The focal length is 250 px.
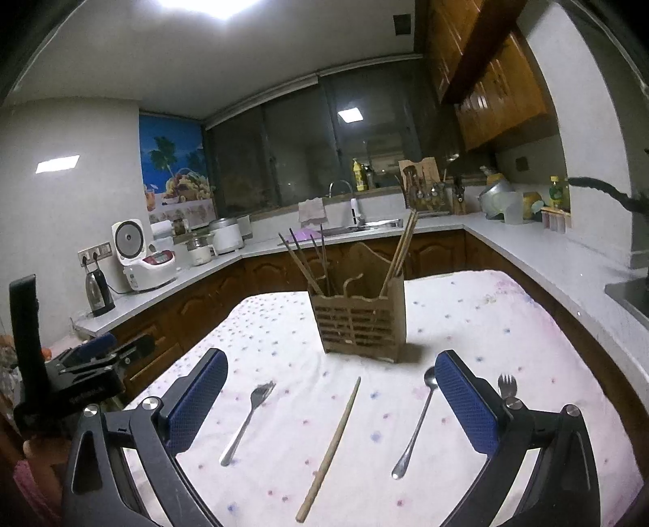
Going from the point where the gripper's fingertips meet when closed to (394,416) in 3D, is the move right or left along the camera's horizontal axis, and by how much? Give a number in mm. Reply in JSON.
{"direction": "right", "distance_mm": 81}

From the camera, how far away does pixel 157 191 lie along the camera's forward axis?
1644 millimetres

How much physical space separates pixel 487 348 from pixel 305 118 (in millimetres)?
2268

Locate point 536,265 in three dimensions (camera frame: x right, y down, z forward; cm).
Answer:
(51.8, -3.2, 46.9)

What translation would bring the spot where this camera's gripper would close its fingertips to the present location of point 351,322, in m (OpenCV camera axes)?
(0.034, 0.036, 0.273)

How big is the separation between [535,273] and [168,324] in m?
1.448

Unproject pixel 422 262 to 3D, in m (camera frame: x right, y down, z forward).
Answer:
(0.521, -0.090, 1.337)

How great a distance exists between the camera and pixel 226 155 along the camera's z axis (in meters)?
2.212

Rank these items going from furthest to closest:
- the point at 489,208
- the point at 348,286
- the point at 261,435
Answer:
the point at 489,208 → the point at 348,286 → the point at 261,435

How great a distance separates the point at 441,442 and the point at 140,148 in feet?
7.910

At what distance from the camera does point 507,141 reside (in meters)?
1.042

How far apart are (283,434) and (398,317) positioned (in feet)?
0.803

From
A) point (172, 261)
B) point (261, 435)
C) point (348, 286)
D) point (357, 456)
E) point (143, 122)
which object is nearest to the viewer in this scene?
point (357, 456)

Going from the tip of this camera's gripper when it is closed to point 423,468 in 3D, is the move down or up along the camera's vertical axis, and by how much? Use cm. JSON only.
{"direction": "down", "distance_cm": 16.2}

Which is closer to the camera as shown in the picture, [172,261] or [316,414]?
[316,414]

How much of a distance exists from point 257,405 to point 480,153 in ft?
7.142

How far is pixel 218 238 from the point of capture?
1804mm

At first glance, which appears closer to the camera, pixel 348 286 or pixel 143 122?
pixel 348 286

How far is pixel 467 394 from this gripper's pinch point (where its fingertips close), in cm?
7.4

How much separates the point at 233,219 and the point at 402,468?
2.000 metres

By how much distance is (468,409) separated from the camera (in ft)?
0.238

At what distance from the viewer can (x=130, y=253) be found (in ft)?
3.850

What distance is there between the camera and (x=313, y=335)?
20.56 inches

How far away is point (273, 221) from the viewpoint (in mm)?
2122

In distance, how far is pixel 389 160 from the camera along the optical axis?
1.832 m

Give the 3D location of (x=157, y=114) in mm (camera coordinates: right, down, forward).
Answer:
(-1570, -1491, 1494)

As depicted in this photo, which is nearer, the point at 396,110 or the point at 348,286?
the point at 348,286
